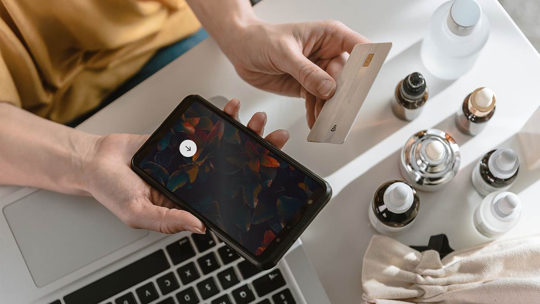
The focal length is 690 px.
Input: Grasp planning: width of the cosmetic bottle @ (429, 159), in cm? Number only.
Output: 4.9
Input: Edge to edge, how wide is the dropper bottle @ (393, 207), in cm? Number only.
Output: 3.9
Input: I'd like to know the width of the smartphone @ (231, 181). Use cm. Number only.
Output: 8.4
